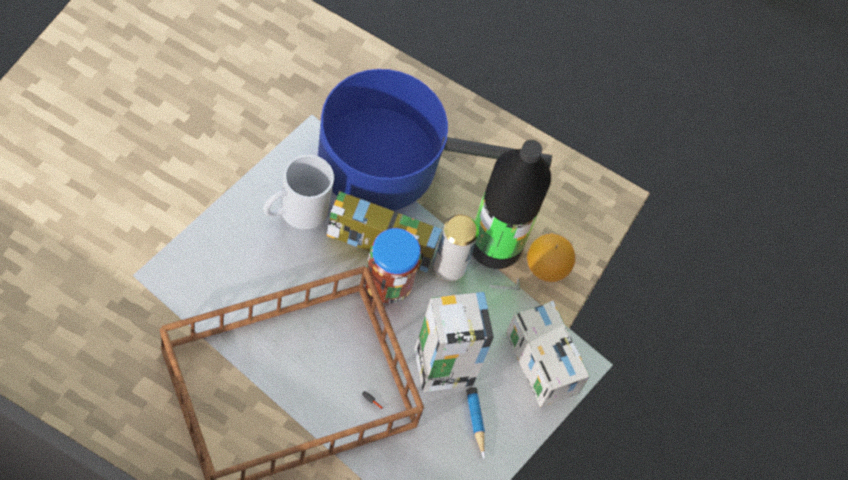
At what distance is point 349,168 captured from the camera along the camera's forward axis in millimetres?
2468

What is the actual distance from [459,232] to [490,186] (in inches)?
3.59

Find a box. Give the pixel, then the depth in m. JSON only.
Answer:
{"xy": [374, 220], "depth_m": 2.469}

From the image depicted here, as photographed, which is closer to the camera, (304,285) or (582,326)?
(304,285)

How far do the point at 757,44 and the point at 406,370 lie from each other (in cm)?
178.1

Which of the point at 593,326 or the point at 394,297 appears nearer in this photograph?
the point at 394,297

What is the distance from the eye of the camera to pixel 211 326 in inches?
96.34

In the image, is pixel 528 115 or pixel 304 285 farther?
pixel 528 115

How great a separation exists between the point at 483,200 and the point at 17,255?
0.716 m

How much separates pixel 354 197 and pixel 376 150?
0.158m

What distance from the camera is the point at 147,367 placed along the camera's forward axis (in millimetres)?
2406

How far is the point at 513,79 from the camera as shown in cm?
368.0

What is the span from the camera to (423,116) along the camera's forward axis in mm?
2615

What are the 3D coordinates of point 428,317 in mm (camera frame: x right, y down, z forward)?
(7, 112, 2336)

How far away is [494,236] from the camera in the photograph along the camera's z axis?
2460 mm

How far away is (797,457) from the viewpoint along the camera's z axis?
132.11 inches

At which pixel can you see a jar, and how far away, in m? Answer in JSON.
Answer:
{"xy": [394, 264], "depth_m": 2.400}

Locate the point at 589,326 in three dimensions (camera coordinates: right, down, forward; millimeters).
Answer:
(352, 184, 3428)

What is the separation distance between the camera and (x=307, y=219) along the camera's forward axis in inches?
98.84
